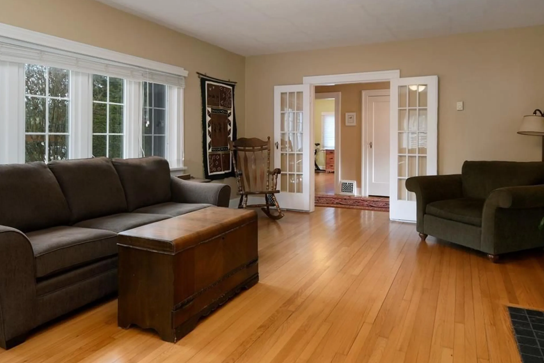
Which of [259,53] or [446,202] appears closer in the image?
[446,202]

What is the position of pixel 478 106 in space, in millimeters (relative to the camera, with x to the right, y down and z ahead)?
(2657, -966, 4424)

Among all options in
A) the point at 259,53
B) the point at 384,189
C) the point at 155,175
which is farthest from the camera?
the point at 384,189

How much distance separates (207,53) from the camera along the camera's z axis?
5.03 meters

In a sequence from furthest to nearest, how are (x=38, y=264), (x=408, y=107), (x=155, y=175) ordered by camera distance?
(x=408, y=107) → (x=155, y=175) → (x=38, y=264)

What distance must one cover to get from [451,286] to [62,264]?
2750 millimetres

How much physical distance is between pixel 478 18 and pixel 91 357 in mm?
4620

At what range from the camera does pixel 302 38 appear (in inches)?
187

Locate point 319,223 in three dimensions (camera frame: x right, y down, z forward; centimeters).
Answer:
(65, 55, 494)

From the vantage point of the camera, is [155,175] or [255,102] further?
[255,102]

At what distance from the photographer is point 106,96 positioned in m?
3.79

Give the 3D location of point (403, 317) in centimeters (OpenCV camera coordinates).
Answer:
(85, 86, 240)

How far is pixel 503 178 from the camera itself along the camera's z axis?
378cm

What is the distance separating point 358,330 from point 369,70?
3806mm

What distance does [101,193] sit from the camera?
10.5 feet

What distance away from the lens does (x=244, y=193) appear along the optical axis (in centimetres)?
528

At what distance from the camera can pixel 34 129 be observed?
10.5ft

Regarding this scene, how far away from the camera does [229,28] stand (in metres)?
4.30

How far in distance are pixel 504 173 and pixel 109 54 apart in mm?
4323

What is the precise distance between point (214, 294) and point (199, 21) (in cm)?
307

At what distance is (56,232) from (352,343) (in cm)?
205

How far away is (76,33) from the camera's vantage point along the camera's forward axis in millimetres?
3322

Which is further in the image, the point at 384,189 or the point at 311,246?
the point at 384,189
